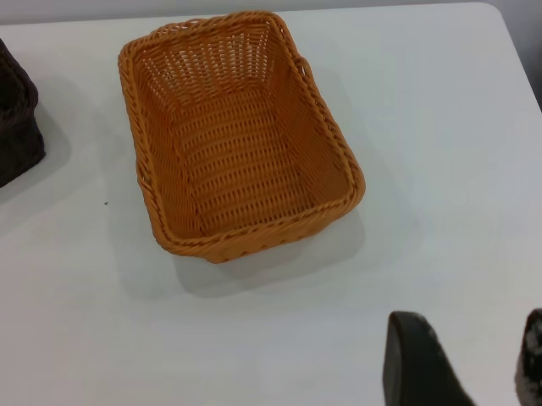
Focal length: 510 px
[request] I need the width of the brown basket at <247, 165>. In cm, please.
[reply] 19 cm.
